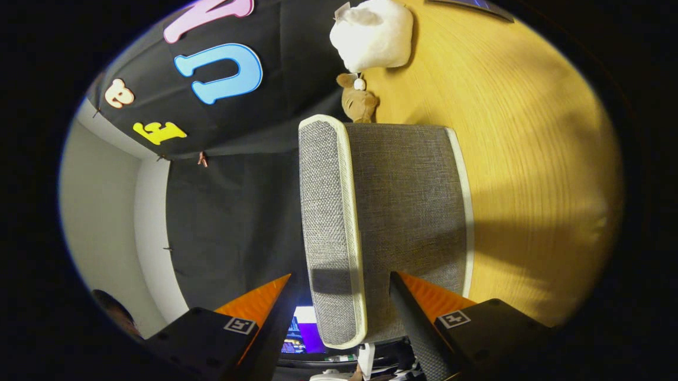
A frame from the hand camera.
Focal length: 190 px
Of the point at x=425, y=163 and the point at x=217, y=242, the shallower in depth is the point at x=425, y=163.
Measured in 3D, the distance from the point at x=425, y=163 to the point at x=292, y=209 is 91.3 cm.
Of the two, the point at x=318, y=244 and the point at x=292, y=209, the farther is the point at x=292, y=209.
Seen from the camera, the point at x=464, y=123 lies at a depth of 17.7 cm.
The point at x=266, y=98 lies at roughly 69.1 cm from the camera.
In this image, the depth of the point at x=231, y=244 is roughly 97.0 cm.
